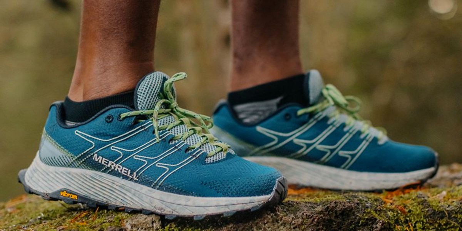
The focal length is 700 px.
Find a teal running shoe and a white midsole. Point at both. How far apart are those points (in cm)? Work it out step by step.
Teal running shoe: pixel (148, 161), depth ≈ 74.8 cm
White midsole: pixel (129, 191), depth ≈ 74.8 cm
Difference across the image ≈ 3.8 cm
Depth difference = 74.8 - 74.8 = 0.0 cm
Distance = √(difference across the image² + depth difference²) = √(3.8² + 0.0²) = 3.8 cm
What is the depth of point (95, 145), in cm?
76.0
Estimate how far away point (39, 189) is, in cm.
78.8
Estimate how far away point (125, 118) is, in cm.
75.8
